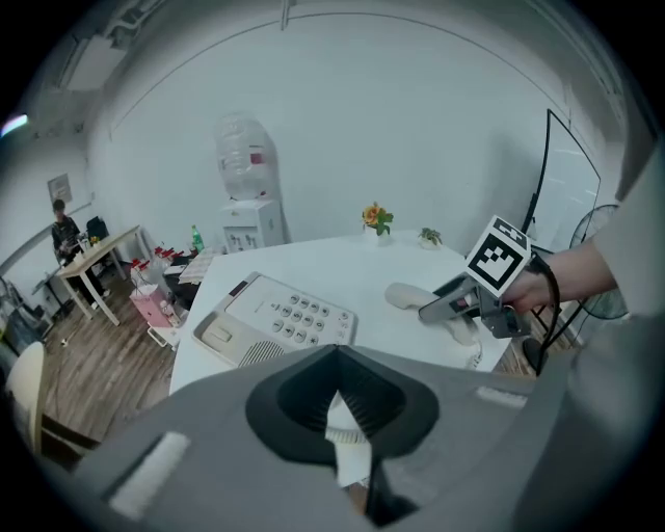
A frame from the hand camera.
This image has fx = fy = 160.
A straight line from the surface at (346, 207) to the surface at (287, 205) would be 403 mm long.
From the camera's viewpoint, the closer of the handset at (414, 297) and the surface at (350, 218) is the handset at (414, 297).
Given the surface at (258, 232) and the surface at (296, 273), the farther one from the lens is the surface at (258, 232).
The surface at (287, 205) sits 1009 mm from the camera.
distance from the handset at (414, 297) to the surface at (258, 232) is roughly 838 mm
The surface at (351, 200) has a depth from the camera of 955 mm.
